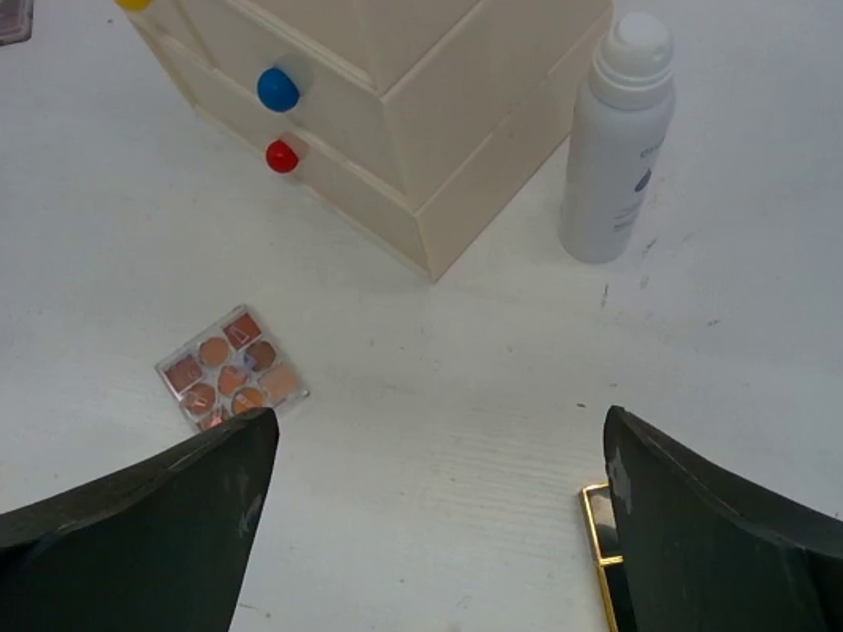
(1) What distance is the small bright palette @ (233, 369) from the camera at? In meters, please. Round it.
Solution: about 0.37 m
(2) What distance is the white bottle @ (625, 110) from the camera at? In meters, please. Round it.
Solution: about 0.26 m
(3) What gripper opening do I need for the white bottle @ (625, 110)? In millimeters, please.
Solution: about 41 mm
